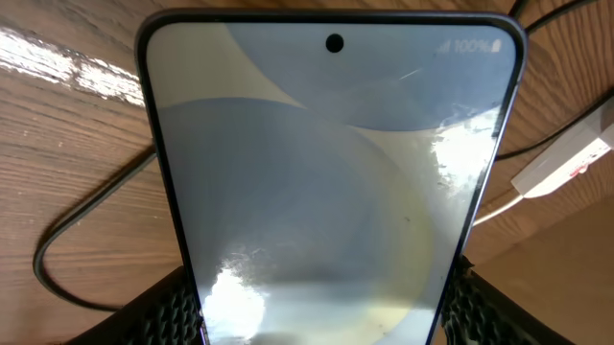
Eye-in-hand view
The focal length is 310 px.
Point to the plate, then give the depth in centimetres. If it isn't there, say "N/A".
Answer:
N/A
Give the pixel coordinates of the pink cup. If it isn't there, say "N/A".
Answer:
N/A
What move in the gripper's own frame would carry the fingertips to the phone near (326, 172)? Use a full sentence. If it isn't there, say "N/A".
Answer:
Along the gripper's own axes, the phone near (326, 172) is offset from the fingertips by 0.5 cm right, 4.0 cm up and 0.6 cm back.
